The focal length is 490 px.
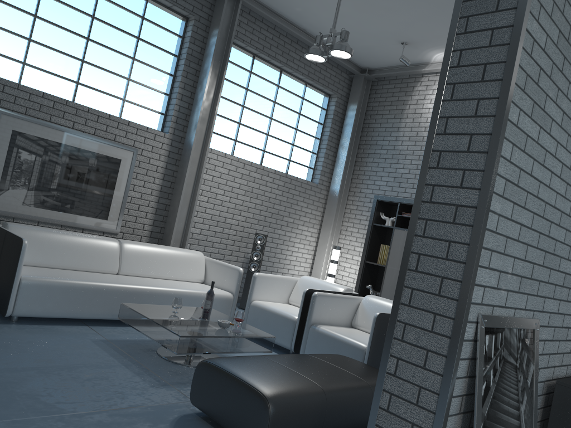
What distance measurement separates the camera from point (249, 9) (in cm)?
662

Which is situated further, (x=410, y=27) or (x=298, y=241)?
(x=298, y=241)

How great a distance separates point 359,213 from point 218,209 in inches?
95.6

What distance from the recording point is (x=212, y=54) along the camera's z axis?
5978 mm

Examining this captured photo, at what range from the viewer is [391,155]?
25.2ft

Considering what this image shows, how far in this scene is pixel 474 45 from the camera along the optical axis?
2.01 m

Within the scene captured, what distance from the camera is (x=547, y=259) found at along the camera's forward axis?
239cm

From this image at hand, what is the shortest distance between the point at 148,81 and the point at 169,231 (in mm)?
1830

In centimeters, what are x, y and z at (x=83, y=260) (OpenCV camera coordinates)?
(-191, 44, 467)

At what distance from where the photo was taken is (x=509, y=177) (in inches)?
77.8

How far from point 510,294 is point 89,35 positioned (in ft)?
16.7

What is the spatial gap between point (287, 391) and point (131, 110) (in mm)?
4366

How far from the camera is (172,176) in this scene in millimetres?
6125

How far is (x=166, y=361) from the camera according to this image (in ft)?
12.1

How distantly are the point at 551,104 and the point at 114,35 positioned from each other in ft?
16.1

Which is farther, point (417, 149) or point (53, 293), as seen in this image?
point (417, 149)

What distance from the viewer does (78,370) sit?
10.2ft

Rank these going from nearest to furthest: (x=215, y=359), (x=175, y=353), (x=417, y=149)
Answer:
(x=215, y=359) < (x=175, y=353) < (x=417, y=149)

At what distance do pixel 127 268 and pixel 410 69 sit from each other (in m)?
5.07

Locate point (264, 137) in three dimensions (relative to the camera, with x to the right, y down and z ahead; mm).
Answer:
(-310, -1136, 7328)

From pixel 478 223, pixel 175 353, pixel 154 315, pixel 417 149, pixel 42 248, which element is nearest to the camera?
pixel 478 223

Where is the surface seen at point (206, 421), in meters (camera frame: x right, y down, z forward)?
(-0.45, 1.16, 2.77)

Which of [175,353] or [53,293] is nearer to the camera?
[175,353]
